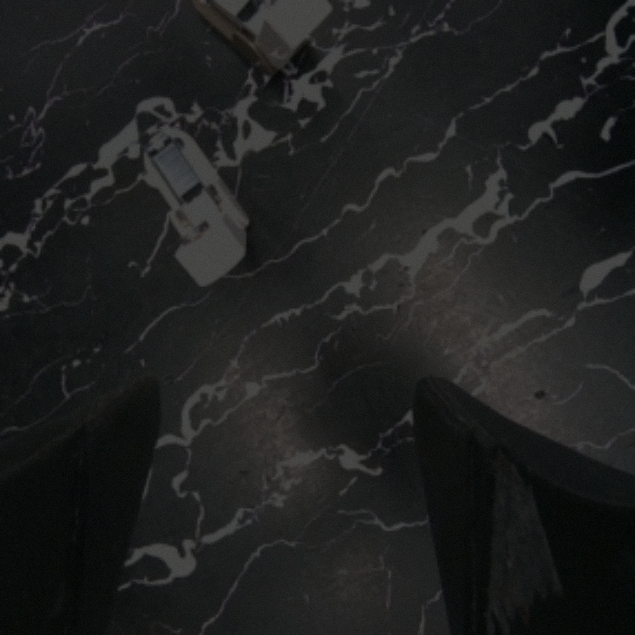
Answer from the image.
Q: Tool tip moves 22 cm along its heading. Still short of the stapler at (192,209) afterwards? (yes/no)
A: no
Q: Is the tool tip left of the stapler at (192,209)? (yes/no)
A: no
